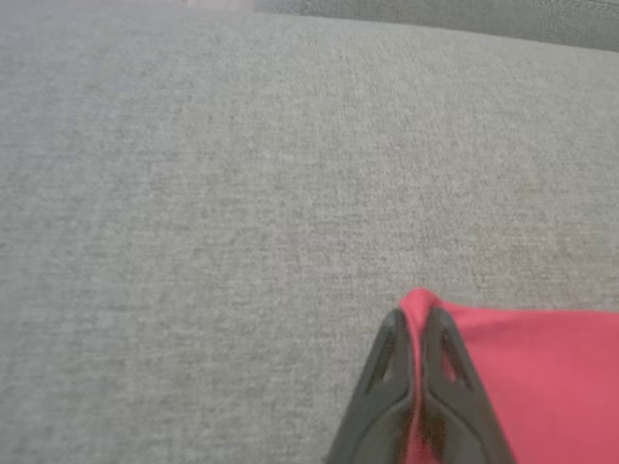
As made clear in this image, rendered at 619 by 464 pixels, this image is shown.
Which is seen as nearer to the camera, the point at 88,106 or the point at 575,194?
the point at 575,194

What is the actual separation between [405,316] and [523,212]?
2.27 inches

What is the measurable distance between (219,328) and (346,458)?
51 mm

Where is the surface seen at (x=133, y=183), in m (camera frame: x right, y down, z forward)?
(-0.046, -0.012, 0.139)

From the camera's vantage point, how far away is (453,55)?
196mm

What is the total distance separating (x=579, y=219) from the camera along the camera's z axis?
12.6cm

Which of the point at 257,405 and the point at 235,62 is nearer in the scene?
the point at 257,405

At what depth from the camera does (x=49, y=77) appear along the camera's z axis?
0.175m

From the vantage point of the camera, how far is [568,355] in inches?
3.79

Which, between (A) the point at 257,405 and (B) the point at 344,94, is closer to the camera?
(A) the point at 257,405

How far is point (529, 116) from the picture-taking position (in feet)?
0.537

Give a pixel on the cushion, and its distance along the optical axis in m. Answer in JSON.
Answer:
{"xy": [97, 206], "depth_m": 0.133}

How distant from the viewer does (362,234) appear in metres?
0.124

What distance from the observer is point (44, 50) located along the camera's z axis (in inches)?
7.40

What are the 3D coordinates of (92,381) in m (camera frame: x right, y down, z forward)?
(-0.043, 0.031, 0.101)

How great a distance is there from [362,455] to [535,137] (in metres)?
0.133

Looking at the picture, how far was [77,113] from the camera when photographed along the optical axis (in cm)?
16.1

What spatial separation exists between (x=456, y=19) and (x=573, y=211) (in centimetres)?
27.7
